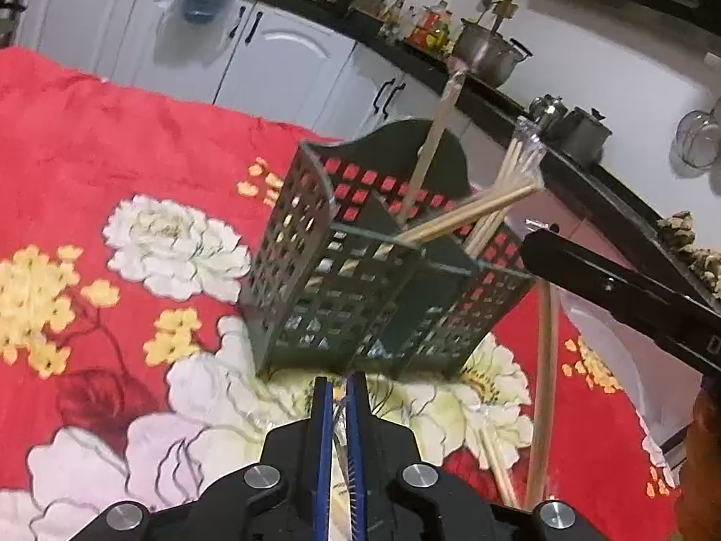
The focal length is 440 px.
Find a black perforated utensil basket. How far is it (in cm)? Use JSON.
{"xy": [334, 295], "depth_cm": 24.3}
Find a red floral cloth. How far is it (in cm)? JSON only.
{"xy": [6, 321], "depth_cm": 19.1}
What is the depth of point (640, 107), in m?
0.997
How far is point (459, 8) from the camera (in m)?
1.803
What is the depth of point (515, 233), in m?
0.308
